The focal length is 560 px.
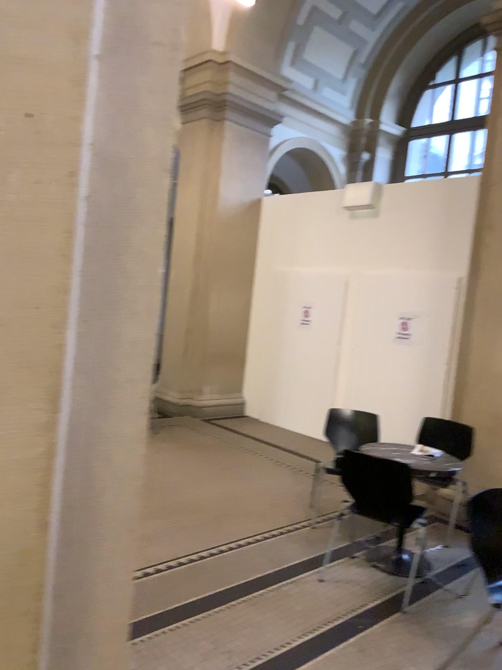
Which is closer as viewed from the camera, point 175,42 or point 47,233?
point 47,233

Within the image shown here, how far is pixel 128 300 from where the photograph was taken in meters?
1.27

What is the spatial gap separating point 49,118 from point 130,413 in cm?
64

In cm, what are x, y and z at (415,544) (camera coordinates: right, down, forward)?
(96, 124, 329)

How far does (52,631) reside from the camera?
1277 millimetres

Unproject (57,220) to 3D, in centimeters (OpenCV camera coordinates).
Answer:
(-36, -21, 105)

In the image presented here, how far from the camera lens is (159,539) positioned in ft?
11.9

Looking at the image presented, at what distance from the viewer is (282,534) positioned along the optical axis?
3924 millimetres

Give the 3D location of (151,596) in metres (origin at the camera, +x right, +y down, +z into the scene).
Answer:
(-0.53, 1.38, 2.93)

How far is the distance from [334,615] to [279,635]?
1.26ft

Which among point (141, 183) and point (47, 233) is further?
point (141, 183)

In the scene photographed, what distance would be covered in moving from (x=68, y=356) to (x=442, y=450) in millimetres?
3381

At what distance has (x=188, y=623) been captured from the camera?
9.03ft

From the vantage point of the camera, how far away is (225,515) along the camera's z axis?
411 centimetres

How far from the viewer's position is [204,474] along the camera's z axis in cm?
497

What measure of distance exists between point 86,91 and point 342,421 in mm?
3704

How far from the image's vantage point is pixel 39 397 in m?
1.06

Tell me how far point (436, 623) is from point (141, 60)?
9.84 ft

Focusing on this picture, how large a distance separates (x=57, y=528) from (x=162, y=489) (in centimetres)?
336

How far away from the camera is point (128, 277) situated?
4.15 ft
